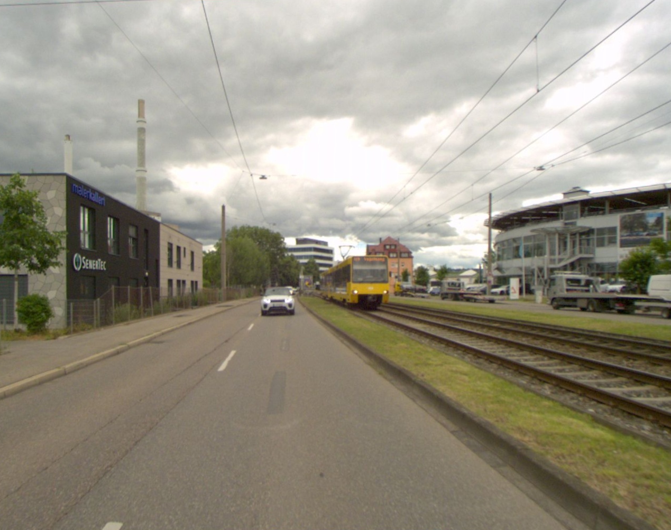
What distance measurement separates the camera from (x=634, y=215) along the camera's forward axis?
6182cm

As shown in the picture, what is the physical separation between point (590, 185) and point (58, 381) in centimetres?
7135

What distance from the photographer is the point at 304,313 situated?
1014 inches

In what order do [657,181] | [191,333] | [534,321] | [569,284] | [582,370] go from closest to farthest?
[582,370] < [191,333] < [534,321] < [569,284] < [657,181]

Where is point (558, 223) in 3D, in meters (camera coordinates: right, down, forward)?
(26.95, -4.95, 64.14)

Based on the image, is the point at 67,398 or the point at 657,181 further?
the point at 657,181

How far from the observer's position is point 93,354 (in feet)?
37.1

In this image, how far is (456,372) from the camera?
7949mm

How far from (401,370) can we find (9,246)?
1323 cm

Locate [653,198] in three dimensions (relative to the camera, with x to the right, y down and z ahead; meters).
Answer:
(36.49, -7.49, 62.20)

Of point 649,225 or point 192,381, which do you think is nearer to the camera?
point 192,381

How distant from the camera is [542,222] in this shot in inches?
2556

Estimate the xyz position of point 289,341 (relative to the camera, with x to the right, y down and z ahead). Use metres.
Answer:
(-1.52, 2.38, 14.68)

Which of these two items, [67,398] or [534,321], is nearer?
[67,398]

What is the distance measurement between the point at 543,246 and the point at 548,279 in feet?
22.6

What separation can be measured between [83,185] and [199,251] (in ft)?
111

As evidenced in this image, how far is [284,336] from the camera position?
14931mm

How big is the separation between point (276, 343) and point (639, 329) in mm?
10410

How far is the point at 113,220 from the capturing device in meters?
29.9

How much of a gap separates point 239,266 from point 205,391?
70.5 metres

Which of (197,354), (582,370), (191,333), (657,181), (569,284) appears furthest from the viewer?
(657,181)

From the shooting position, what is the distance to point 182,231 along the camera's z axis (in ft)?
157

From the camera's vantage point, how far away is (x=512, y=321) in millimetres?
19885
